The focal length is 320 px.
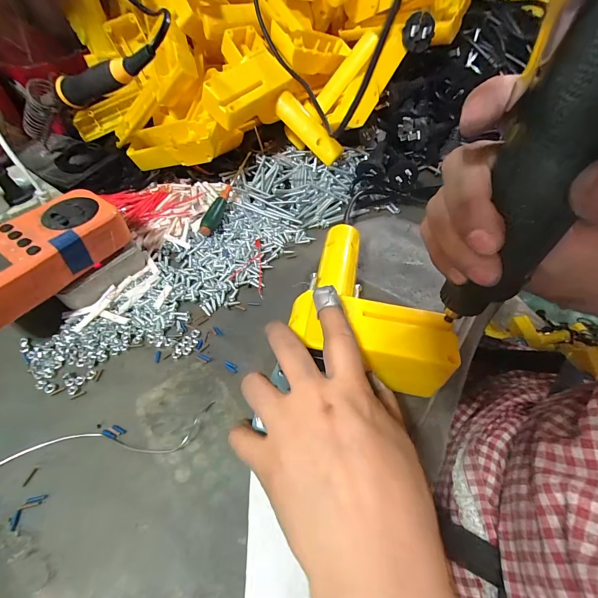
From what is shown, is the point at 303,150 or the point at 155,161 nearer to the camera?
the point at 155,161

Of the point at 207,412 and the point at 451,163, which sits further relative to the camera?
the point at 207,412

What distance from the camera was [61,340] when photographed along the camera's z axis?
0.266 m

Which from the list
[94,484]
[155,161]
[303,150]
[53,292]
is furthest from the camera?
[303,150]

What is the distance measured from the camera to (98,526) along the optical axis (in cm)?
18.9

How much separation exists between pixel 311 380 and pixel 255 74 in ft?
1.164

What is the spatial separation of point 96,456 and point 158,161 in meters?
0.322

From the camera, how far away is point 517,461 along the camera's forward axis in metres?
0.223

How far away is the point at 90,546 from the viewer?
18.3 cm

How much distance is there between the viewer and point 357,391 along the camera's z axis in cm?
16.8

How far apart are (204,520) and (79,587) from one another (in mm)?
68

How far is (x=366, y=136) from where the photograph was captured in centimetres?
41.1

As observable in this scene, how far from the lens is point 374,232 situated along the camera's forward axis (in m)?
0.355

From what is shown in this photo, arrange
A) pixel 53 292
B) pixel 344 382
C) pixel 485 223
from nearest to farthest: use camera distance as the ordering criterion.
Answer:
pixel 485 223 → pixel 344 382 → pixel 53 292

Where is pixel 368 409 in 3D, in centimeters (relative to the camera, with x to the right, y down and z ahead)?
(3.5, 5.6, 16.2)

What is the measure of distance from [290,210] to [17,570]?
1.146ft

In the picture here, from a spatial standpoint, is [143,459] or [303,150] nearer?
[143,459]

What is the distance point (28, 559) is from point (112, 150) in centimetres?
46.1

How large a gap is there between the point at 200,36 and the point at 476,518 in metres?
0.630

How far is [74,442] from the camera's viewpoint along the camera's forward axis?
218 mm

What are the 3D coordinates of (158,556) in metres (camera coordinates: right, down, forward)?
(-0.079, 0.144, 0.179)

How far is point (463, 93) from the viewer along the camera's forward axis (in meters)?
0.415

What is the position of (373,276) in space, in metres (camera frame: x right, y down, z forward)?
(0.073, -0.022, 0.312)
